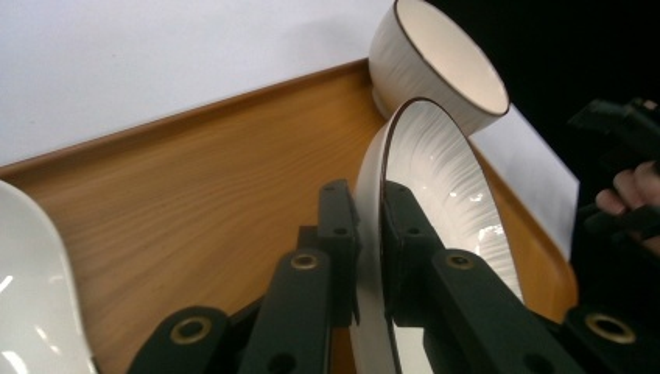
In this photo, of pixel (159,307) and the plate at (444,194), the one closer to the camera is pixel (159,307).
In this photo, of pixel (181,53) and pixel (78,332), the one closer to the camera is pixel (78,332).
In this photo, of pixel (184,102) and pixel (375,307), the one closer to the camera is pixel (375,307).
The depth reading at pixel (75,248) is 11.6 cm.
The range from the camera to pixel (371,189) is 9.6 cm.
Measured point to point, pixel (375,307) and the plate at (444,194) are 13.5 cm apart.
